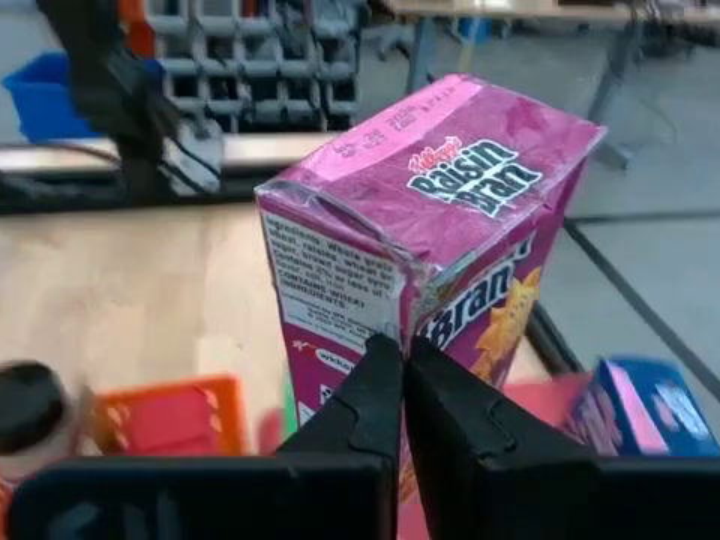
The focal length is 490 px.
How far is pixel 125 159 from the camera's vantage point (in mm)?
530

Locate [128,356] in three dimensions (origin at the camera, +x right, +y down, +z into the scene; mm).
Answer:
(-195, 72, 403)

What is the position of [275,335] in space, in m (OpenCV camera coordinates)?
(-0.076, 0.058, 0.434)

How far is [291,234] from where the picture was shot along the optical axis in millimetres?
103

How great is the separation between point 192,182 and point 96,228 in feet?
0.39

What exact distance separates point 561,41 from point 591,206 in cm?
292.4

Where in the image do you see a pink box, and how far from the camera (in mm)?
(431, 225), 96 mm

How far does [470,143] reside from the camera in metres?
0.12

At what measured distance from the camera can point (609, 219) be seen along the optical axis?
2.17 metres

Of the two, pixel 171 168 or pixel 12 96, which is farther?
pixel 12 96

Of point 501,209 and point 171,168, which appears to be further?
point 171,168

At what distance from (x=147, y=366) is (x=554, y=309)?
4.988 feet

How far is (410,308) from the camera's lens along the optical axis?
0.311ft

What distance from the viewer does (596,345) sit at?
1547 millimetres

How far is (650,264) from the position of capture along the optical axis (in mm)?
1927

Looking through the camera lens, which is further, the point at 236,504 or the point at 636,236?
the point at 636,236

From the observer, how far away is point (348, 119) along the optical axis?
221.7cm

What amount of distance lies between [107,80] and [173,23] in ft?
5.44
